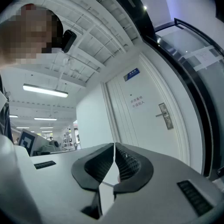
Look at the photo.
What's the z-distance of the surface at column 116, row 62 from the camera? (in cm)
Seen from the camera, the surface at column 116, row 62 lies at a depth of 121.0 centimeters.
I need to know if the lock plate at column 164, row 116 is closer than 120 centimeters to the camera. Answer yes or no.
yes
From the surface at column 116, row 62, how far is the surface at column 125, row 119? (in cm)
The direct distance between the surface at column 116, row 62 and the surface at column 125, row 119 works out to 119.2 centimeters.
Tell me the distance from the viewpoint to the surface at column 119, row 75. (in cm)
The z-distance from the camera to the surface at column 119, row 75 is 115.4 centimeters.
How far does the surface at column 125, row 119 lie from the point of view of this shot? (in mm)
In this image, the depth of the surface at column 125, row 119 is roughly 995 millimeters.
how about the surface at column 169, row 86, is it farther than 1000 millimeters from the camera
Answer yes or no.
no
